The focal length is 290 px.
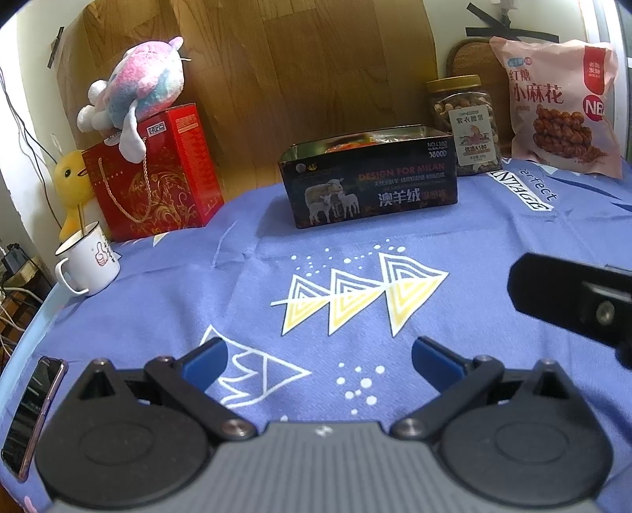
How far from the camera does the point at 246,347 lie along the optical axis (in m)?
0.21

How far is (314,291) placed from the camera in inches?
9.74

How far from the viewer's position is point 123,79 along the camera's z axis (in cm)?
27.5

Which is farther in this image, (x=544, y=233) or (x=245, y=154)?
(x=245, y=154)

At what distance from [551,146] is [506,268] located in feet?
1.04

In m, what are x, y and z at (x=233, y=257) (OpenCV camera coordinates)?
(-0.101, -0.015, 0.316)

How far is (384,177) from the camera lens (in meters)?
0.31

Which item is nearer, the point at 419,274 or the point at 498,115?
the point at 419,274

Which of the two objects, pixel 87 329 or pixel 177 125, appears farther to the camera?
pixel 177 125

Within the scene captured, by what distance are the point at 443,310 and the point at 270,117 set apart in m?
0.42

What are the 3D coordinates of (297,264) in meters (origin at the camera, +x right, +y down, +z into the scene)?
(-0.026, -0.007, 0.284)

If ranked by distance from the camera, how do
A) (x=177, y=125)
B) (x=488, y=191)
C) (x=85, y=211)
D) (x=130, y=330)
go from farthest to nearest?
(x=85, y=211) > (x=177, y=125) > (x=488, y=191) > (x=130, y=330)

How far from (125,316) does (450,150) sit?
409 millimetres

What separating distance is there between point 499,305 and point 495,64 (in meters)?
0.45

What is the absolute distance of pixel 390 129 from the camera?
1.280 feet

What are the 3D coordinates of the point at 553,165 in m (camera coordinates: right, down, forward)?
(0.377, -0.175, 0.352)

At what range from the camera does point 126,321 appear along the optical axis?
266mm

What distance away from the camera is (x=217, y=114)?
44.4 cm

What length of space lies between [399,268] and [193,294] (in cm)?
19.9

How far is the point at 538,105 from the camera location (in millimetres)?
317

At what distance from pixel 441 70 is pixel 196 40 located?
425mm

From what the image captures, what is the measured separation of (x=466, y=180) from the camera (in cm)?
36.9

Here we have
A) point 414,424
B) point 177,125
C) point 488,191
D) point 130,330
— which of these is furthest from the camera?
point 177,125
